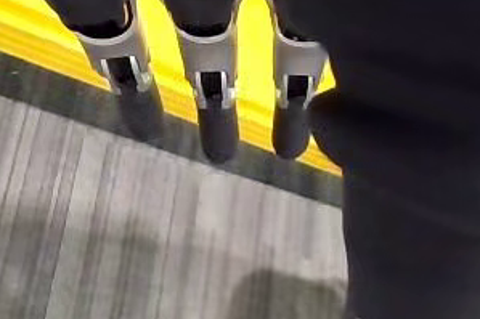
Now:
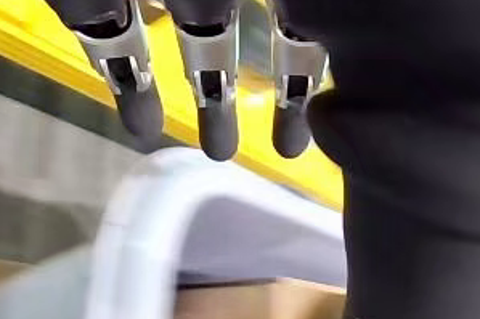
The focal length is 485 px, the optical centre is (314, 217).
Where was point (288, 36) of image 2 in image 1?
on the gripper
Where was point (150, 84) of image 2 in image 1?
on the gripper
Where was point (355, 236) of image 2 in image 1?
on the gripper
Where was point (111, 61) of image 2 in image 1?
on the gripper
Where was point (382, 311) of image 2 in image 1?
on the gripper
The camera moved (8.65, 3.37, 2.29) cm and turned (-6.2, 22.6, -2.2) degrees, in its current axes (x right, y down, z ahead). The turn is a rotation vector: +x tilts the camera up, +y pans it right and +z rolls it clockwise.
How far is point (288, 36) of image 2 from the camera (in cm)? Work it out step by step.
Match in image 1: it moves with the camera, so can't triangulate
Depth ≈ 13.8 cm
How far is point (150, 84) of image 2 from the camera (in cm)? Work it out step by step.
Match in image 1: it moves with the camera, so can't triangulate
Depth ≈ 15.8 cm
